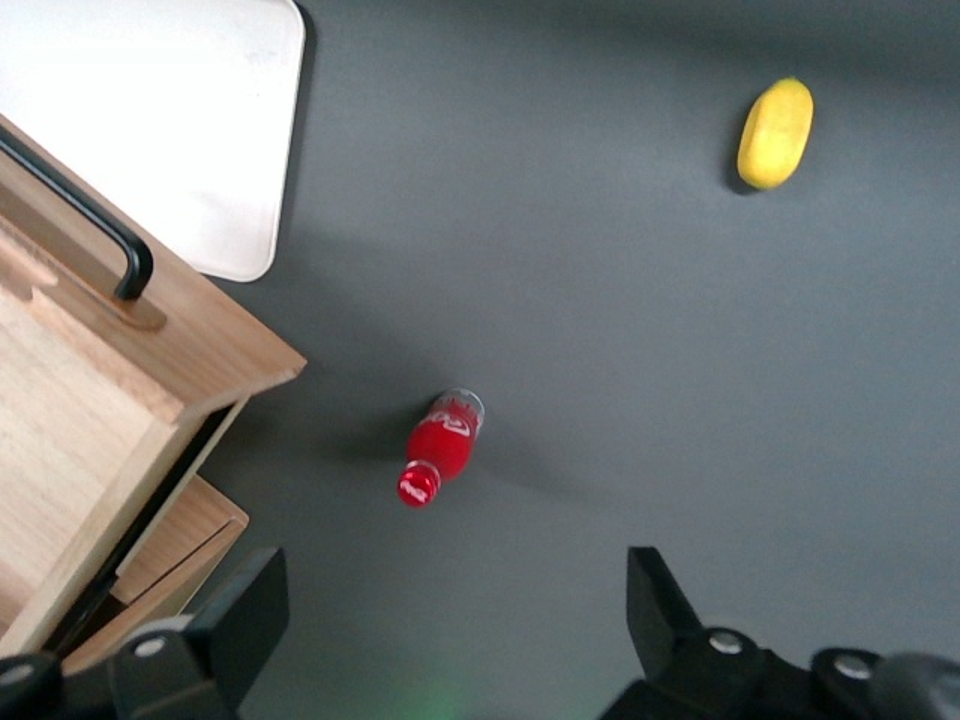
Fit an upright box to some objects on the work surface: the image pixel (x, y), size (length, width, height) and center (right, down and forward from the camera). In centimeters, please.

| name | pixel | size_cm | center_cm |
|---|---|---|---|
| red soda bottle | [438, 449] | [4.9, 4.1, 19.1] | [-2.8, 6.3, 50.2] |

